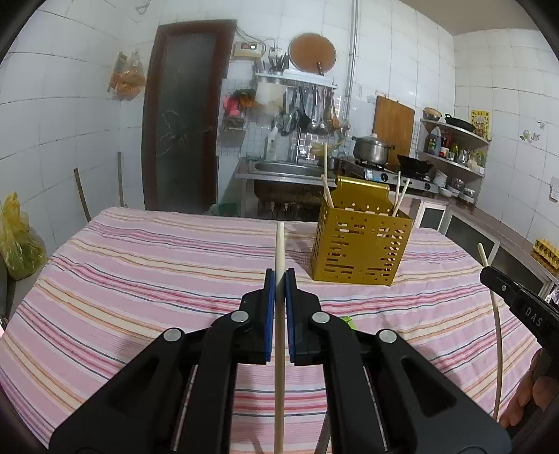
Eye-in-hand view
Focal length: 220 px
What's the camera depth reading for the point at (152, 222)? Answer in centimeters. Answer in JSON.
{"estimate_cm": 44}
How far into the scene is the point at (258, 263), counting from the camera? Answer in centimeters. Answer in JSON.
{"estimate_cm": 37}
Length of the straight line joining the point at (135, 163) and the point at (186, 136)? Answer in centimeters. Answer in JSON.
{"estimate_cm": 51}
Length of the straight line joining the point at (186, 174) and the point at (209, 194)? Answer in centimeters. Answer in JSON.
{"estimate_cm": 25}
